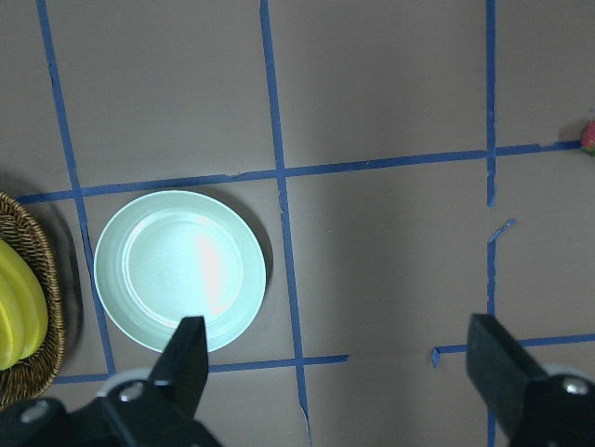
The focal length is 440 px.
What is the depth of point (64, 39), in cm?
47.2
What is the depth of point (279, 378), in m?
0.548
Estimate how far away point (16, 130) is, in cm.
49.2
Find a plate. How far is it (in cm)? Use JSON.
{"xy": [178, 256], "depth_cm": 51.2}
